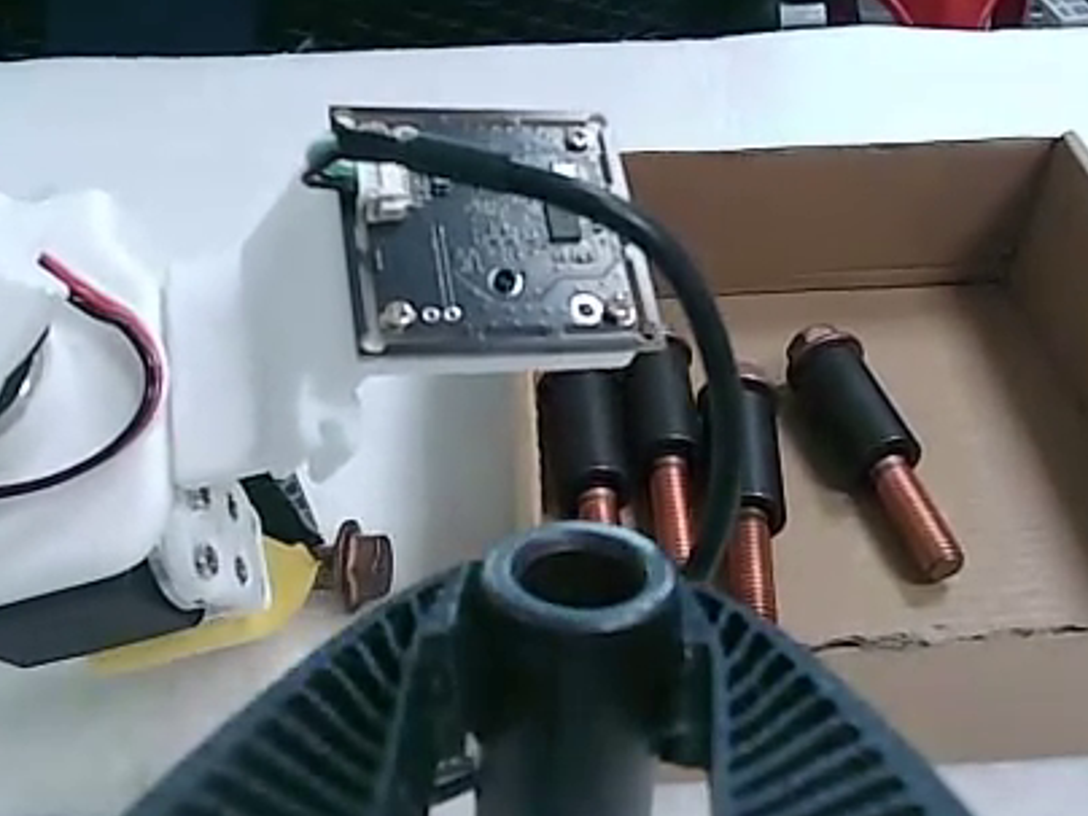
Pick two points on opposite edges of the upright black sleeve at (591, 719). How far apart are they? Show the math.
Physical size ≈ 2.0 cm
Opposite edges: (470, 710), (669, 725)
Apparent size = √((669 − 470)² + (725 − 710)²) = 200 px
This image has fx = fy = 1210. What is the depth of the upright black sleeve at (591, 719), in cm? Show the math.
Distance from the camera = focal length × physical size / apparent size = 1210 × 2.0 / 200 = 12.1 cm
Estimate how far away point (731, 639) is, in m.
0.122
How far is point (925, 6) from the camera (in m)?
1.318
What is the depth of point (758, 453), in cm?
27.5
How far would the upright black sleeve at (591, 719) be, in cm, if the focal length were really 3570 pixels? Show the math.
Distance from the camera = focal length × physical size / apparent size = 3570 × 2.0 / 200 = 35.7 cm
